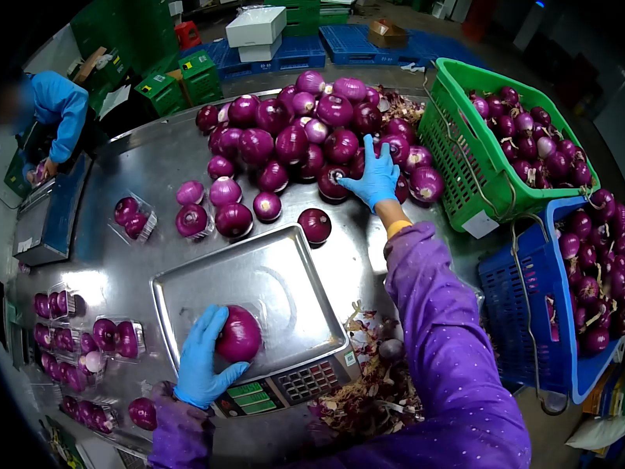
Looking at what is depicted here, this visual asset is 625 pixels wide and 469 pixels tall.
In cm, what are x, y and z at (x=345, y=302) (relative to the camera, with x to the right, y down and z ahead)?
(7.3, 15.3, 52.1)

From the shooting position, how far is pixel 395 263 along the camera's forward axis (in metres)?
0.354

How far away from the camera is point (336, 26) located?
92.64 inches

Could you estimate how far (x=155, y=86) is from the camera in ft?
3.682

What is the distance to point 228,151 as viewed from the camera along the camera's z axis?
555 mm

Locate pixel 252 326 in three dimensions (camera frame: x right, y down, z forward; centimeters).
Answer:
(-9.4, 14.0, 34.2)

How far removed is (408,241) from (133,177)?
0.866 m

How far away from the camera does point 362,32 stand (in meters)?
2.332

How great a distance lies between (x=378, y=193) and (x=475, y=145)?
0.237 metres

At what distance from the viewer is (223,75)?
2.061m

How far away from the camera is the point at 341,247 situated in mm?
566

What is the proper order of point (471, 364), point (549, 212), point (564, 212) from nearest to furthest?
point (471, 364) < point (549, 212) < point (564, 212)

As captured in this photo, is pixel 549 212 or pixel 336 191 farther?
pixel 336 191

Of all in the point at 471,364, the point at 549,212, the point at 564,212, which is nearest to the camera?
the point at 471,364

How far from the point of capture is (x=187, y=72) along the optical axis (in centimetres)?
111.6

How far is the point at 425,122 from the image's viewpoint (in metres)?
0.584

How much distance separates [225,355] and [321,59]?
261.6 centimetres

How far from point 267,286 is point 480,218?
1.481ft

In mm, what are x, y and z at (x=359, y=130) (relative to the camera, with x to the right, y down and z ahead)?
(116, -266, 564)

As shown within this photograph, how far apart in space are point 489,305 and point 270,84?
2.220 m

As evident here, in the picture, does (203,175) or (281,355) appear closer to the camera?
(281,355)

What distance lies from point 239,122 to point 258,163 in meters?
0.143
